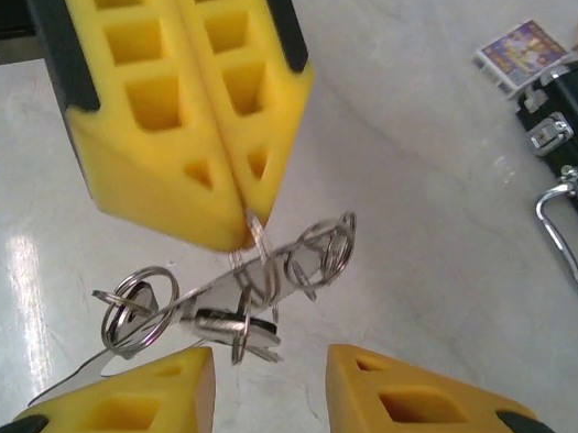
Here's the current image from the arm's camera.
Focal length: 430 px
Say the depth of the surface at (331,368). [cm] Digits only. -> 8.6
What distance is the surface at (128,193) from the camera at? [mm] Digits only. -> 85
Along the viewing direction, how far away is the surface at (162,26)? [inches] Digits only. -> 3.1
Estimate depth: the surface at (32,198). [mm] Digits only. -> 348
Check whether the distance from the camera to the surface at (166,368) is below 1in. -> No.
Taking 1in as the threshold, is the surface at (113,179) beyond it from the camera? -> Yes.
